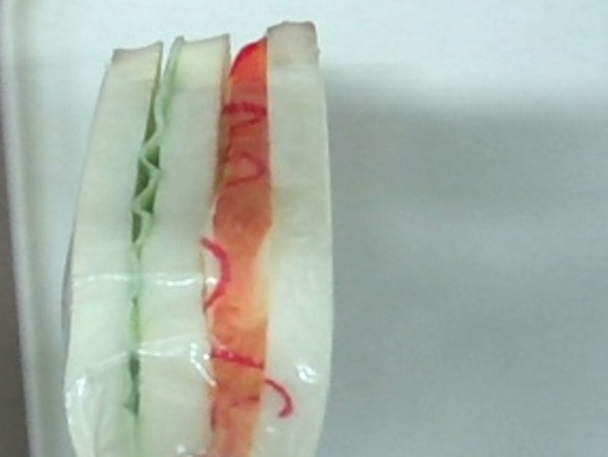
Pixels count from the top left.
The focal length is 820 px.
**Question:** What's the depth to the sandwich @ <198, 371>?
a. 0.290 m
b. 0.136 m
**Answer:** b

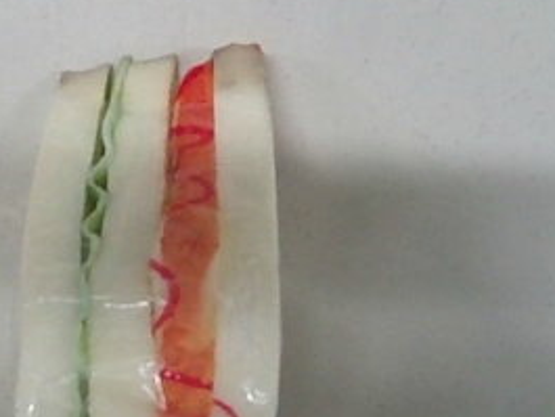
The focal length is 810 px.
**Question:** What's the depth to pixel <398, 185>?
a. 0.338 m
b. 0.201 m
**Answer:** b

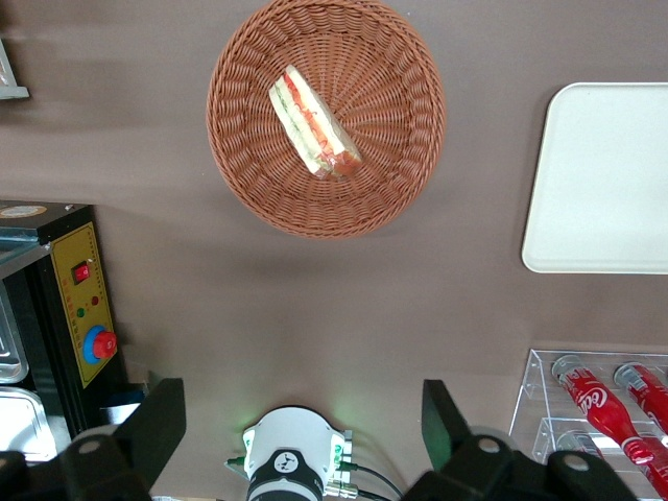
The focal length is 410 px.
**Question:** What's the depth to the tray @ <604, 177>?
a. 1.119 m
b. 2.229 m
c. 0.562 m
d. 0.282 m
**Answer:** c

